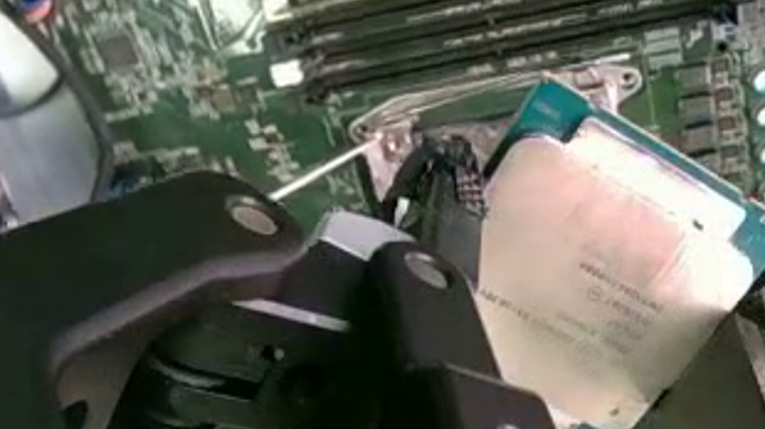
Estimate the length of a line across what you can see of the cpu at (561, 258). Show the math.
Physical size: about 4.2 cm
Edges: (482, 210), (701, 344)
Apparent size = sqrt((701 - 482)^2 + (344 - 210)^2) = 257 px
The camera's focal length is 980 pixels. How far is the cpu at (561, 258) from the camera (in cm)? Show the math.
Distance = focal length * physical size / apparent size = 980 * 4.2 / 257 = 16.0 cm
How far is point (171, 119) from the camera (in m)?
0.347
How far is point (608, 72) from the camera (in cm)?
33.0
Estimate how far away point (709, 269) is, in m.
0.153
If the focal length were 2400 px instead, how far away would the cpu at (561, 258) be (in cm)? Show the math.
Distance = focal length * physical size / apparent size = 2400 * 4.2 / 257 = 39.2 cm
